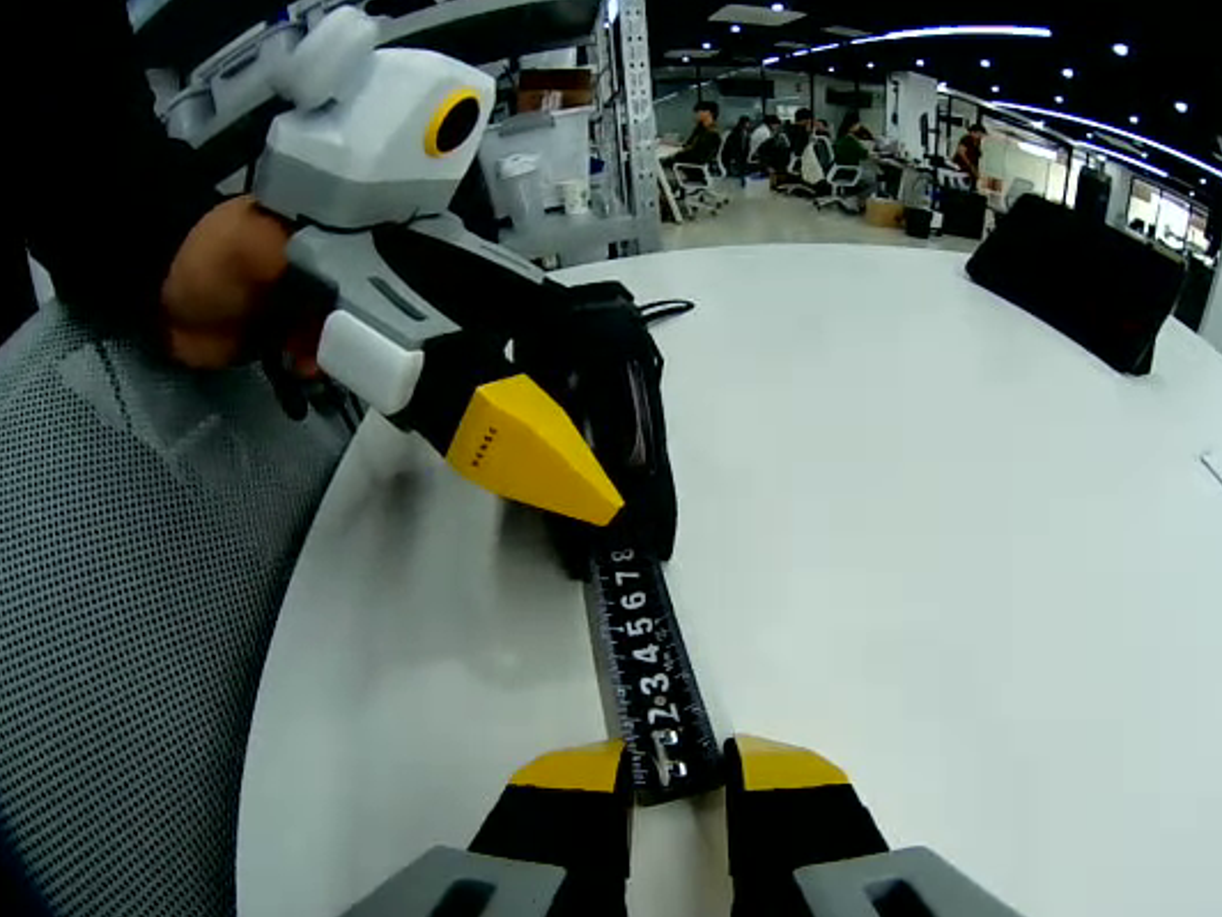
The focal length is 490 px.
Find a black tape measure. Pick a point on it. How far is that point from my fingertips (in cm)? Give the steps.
Where the fingertips would meet: at (676, 734), depth ≈ 12.5 cm
Black tape measure: at (662, 722), depth ≈ 11.5 cm
Ahead = object depth − fingertip depth = 11.5 − 12.5 = -1.0 cm
Right of the fingertips ≈ -0.4 cm
Down from the fingertips ≈ -0.8 cm
Total distance = √(ahead² + right² + down²) = √((-1.0)² + (-0.4)² + (-0.8)²) = 1.3 cm
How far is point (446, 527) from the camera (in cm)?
19.5
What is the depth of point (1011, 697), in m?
0.12
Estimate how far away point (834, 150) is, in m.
3.49
